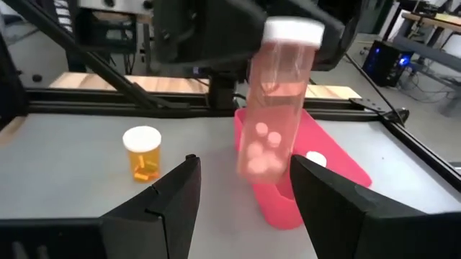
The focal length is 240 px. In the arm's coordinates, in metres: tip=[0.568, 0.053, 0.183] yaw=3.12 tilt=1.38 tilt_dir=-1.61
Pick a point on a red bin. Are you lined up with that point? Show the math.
Red bin: at (279, 207)
Spot straight below the gripper: (251, 167)
Error right in the picture ~ 0.058 m
Error up in the picture ~ 0.085 m (as if seen from straight overhead; perspective puts the point's pixel below the landing spot)
Picture right, in the arm's axes = (cos(yaw), sin(yaw)) = (cos(3.12), sin(3.12)) = (-1.000, 0.022)
Picture up, in the arm's axes = (-sin(yaw), cos(yaw)) = (-0.022, -1.000)
Move = error right * picture right + error up * picture up = 0.058 * (-1.000, 0.022) + 0.085 * (-0.022, -1.000) = (-0.060, -0.084) m
Goal = tip + move = (0.568, 0.053) + (-0.060, -0.084) = (0.508, -0.031) m
Length of the move = sqrt((-0.060)**2 + (-0.084)**2) = 0.103 m
Lined up (within 0.02 m)? 0.103 >= 0.02, so no
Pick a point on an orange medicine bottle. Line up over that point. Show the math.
Orange medicine bottle: at (142, 152)
Spot straight below the gripper: (251, 167)
Error right in the picture ~ -0.104 m
Error up in the picture ~ 0.144 m
Picture right, in the arm's axes = (cos(yaw), sin(yaw)) = (cos(3.12), sin(3.12)) = (-1.000, 0.022)
Picture up, in the arm's axes = (-sin(yaw), cos(yaw)) = (-0.022, -1.000)
Move = error right * picture right + error up * picture up = -0.104 * (-1.000, 0.022) + 0.144 * (-0.022, -1.000) = (0.101, -0.146) m
Goal = tip + move = (0.568, 0.053) + (0.101, -0.146) = (0.669, -0.093) m
Length of the move = sqrt(0.101**2 + (-0.146)**2) = 0.178 m
Lined up before the move (within 0.02 m)? 0.178 >= 0.02, so no
